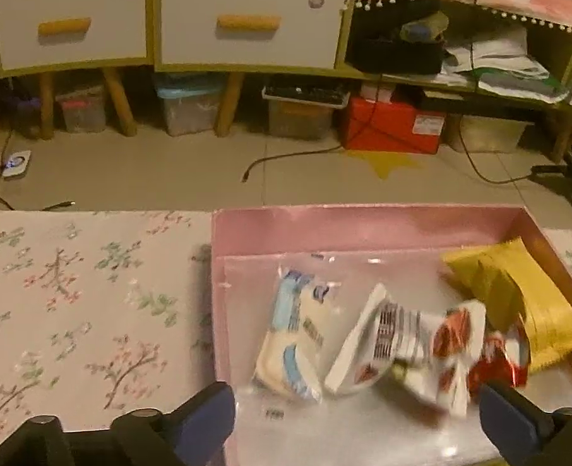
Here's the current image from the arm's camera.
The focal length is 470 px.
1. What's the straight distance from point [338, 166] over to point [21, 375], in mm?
869 mm
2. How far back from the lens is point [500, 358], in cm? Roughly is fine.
25 cm
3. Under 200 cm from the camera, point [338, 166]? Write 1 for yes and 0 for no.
1
